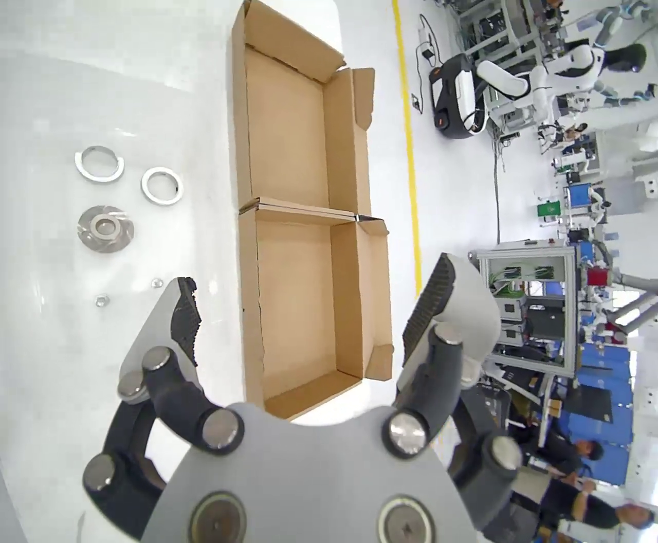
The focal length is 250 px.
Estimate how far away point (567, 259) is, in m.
2.142
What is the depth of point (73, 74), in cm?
26.9
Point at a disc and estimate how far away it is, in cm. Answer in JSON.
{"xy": [107, 229], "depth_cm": 28.7}
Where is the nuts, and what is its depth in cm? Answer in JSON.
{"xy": [102, 300], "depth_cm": 28.9}
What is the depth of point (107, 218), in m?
0.280
